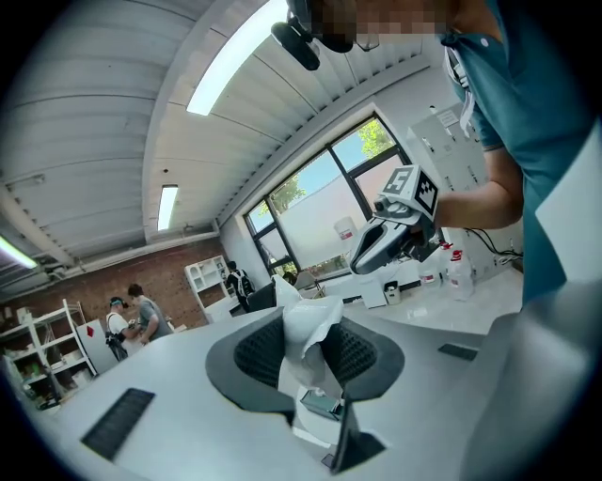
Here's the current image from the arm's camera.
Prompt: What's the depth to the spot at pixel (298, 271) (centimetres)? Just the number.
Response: 372.1

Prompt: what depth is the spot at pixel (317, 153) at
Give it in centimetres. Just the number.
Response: 269.1

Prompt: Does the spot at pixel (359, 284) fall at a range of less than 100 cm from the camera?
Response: no

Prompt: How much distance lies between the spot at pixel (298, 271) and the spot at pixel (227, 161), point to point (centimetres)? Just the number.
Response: 303.2

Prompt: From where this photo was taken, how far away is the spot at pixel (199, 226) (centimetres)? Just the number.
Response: 388.2

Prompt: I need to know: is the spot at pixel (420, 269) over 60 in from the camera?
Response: yes

